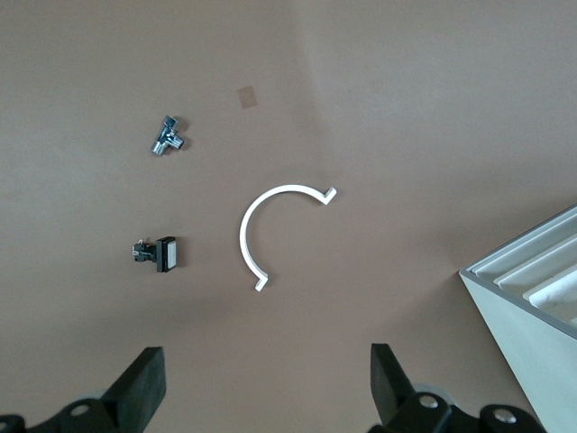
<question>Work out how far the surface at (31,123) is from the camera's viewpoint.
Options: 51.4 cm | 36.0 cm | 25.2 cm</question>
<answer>51.4 cm</answer>
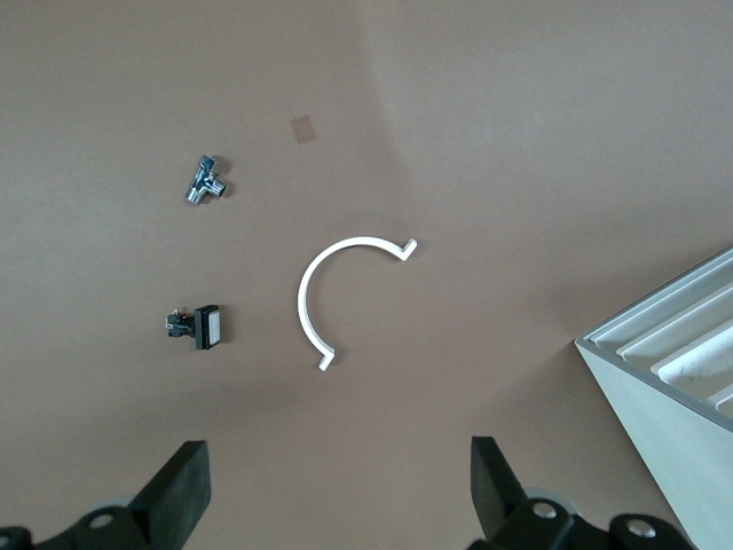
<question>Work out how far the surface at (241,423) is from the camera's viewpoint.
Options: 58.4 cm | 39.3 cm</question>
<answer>58.4 cm</answer>
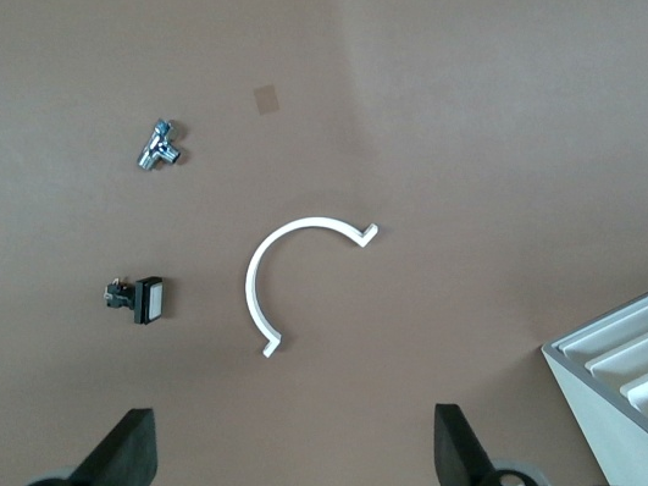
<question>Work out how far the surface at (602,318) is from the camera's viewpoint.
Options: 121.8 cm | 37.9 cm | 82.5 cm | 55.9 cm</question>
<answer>55.9 cm</answer>
